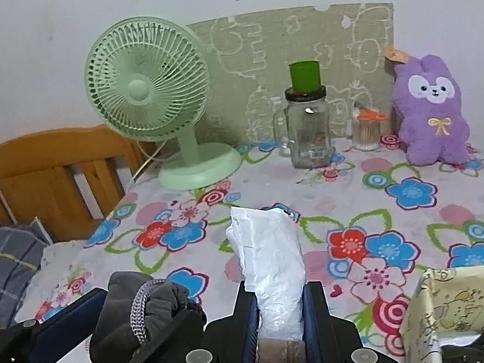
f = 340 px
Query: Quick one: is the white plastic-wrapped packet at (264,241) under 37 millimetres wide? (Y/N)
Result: Y
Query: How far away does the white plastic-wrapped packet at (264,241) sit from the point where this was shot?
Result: Relative to the camera, the white plastic-wrapped packet at (264,241) sits at a depth of 12.7 centimetres.
